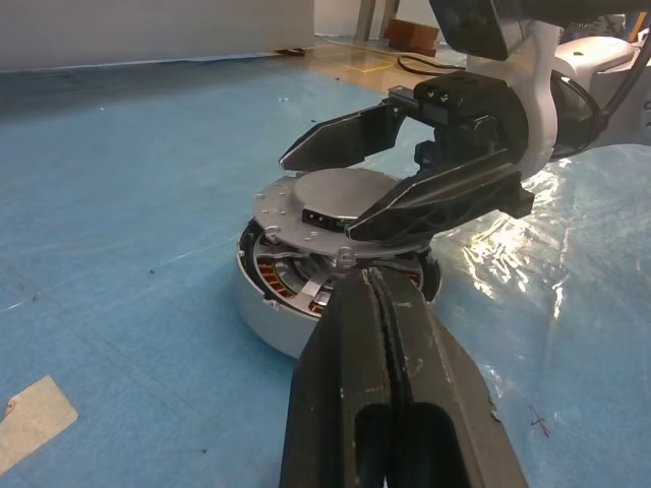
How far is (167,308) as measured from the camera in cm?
18.3

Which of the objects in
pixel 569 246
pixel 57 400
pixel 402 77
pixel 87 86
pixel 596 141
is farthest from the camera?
pixel 402 77

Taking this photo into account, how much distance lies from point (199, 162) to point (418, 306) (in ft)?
0.91

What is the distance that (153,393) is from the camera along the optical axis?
0.484 ft

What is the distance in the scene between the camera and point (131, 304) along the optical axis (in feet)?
0.60

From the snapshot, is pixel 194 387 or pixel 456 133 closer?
pixel 194 387

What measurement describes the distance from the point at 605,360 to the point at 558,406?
5.2cm

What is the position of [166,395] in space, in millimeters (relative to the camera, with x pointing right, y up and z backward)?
(-59, -55, -147)

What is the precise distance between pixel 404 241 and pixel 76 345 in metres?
0.14

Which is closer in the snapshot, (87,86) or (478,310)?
(478,310)

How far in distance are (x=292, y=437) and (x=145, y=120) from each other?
1.260 ft

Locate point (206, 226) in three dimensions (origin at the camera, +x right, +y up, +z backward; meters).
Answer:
(-0.072, 0.013, -0.244)

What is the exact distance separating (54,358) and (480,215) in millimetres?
180

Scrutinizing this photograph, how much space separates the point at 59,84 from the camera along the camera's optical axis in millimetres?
425

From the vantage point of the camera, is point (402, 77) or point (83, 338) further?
point (402, 77)

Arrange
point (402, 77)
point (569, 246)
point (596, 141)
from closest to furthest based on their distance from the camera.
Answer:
point (596, 141), point (569, 246), point (402, 77)

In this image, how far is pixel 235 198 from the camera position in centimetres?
27.7

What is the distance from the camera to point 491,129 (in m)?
0.17

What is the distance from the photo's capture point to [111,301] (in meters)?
0.18

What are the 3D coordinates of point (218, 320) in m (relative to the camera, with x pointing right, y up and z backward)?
(-0.048, -0.033, -0.182)

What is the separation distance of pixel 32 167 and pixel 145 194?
3.39 inches

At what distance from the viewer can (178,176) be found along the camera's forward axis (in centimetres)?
29.2

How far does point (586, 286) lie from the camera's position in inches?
9.92
